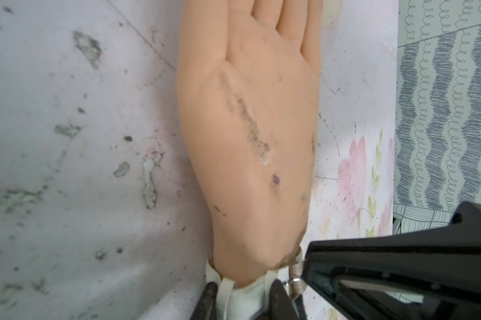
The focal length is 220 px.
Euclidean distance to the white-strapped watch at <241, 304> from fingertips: 1.3 cm.
